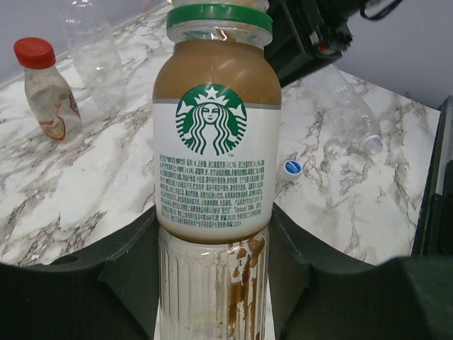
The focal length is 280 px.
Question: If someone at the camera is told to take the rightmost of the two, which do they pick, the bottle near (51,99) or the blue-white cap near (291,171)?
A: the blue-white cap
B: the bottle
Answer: A

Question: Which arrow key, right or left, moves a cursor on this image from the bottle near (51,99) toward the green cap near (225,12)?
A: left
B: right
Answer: B

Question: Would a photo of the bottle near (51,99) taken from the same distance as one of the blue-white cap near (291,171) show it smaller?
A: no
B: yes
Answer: A

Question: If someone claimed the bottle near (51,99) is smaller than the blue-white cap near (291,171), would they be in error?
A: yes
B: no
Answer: A

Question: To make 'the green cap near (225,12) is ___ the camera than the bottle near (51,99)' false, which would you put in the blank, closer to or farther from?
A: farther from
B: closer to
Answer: A

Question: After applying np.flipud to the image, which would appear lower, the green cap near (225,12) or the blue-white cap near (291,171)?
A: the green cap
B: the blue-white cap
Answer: A

